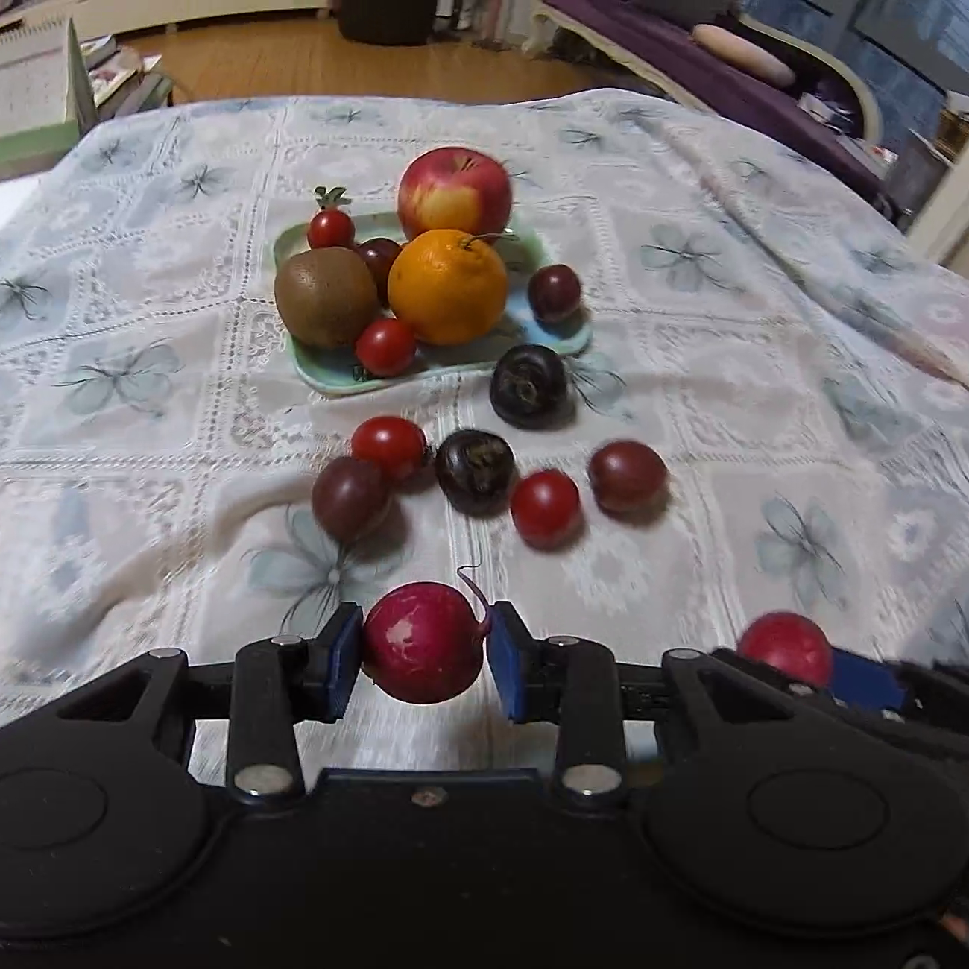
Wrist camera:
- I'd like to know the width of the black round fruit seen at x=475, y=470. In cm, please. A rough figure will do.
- ~4 centimetres
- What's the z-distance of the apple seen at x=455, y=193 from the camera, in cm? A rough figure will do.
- ~30 centimetres
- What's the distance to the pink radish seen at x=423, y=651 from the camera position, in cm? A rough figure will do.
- ~13 centimetres
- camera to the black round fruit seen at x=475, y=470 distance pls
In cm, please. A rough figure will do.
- ~26 centimetres
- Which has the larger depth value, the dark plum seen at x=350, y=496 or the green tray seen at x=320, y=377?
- The green tray
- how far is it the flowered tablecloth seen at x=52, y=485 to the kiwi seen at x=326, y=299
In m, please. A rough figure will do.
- ~0.18 metres
